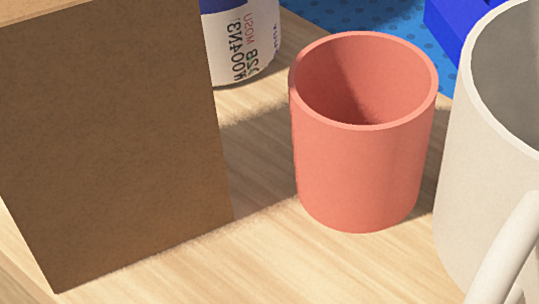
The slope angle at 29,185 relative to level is 90°.
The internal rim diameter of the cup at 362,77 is 4.8cm.
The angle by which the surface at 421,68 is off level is 89°.
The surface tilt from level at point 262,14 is 90°.
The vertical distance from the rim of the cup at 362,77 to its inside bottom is 5.1cm.
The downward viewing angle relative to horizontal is 46°.
